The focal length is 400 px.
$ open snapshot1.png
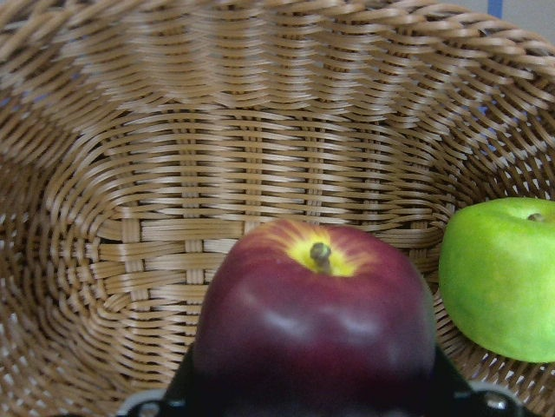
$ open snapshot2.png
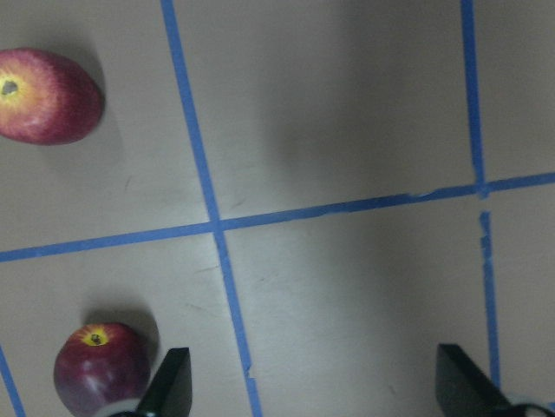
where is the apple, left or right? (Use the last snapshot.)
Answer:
left
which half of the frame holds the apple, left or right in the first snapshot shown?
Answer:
right
